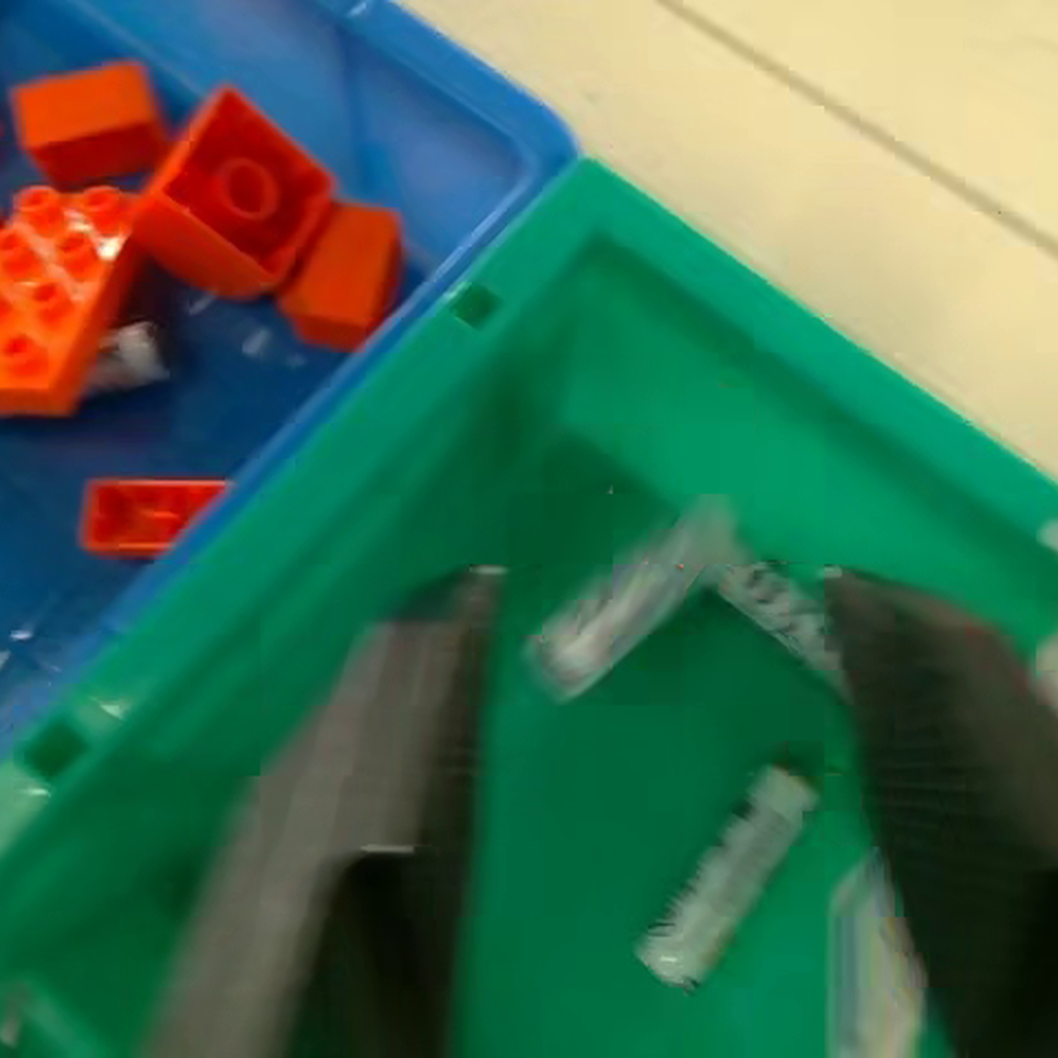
Query: Roughly how long would you say the battery @ x=686, y=942 is?
Result: 5.1 cm
Query: Planning a pinch grasp on the battery @ x=686, y=942: how wide is it?
Result: 1.3 cm
Query: The small orange toy brick @ x=89, y=122 — depth?
Result: 21.1 cm
